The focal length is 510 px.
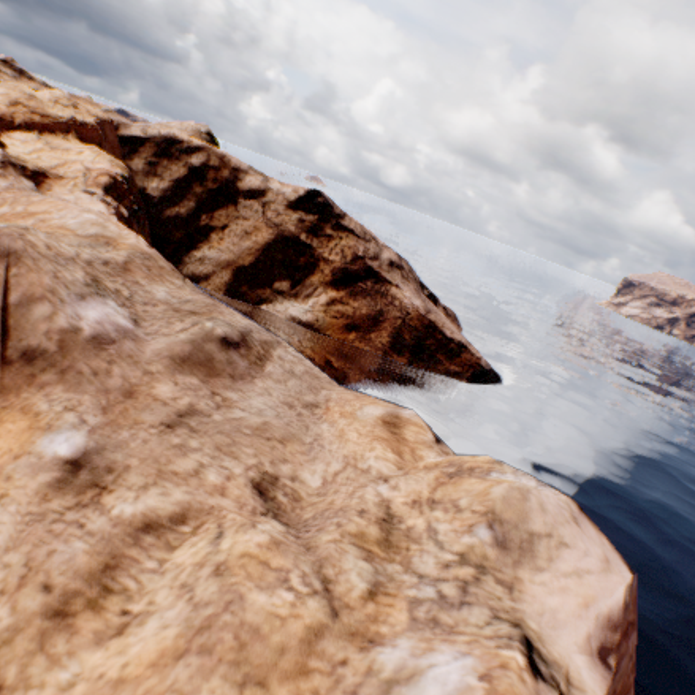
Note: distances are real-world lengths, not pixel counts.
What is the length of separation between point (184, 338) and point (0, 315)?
331cm

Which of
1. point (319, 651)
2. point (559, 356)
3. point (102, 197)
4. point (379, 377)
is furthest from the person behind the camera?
point (559, 356)

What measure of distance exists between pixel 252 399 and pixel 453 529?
16.0 feet

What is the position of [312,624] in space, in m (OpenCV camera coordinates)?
(-0.43, 3.43, 5.93)

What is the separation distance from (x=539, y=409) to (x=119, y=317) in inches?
1463

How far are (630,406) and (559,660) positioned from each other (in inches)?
2135

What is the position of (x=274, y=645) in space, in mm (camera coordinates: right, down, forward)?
(-857, 3516, 5620)

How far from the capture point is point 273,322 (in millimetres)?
38701

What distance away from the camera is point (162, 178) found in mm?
41456

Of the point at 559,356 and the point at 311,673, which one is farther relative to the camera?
the point at 559,356

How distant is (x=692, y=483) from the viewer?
37074 mm

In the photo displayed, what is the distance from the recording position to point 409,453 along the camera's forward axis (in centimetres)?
1044

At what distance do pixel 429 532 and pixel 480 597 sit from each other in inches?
56.9

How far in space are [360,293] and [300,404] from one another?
30.6 metres

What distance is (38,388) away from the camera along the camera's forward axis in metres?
8.94

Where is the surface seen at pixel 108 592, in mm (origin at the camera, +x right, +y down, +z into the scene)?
(-3191, 3281, 6380)

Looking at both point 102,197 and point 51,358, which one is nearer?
point 51,358

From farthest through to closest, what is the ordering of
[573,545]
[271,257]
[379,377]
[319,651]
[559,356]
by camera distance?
[559,356]
[271,257]
[379,377]
[573,545]
[319,651]

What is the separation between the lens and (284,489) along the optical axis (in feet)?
29.0

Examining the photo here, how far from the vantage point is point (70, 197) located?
89.9 feet

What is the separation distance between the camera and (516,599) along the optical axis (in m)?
7.04

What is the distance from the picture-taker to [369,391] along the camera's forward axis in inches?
1272

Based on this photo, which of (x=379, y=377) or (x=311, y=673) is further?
(x=379, y=377)
